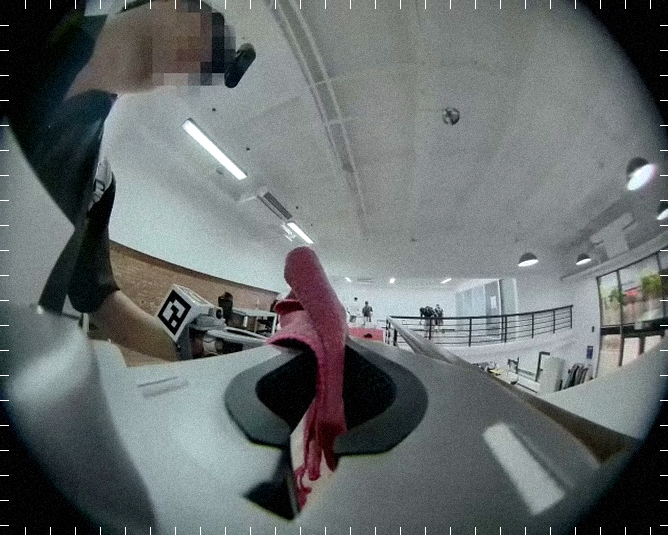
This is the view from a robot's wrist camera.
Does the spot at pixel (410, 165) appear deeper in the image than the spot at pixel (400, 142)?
Yes.
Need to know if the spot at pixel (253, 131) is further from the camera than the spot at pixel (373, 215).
No.
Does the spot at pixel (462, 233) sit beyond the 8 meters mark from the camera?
No.
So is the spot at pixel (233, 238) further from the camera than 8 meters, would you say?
No.
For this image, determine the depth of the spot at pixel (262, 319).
About 4.11 meters.
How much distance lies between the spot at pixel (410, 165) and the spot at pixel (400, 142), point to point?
About 0.50 meters apart.
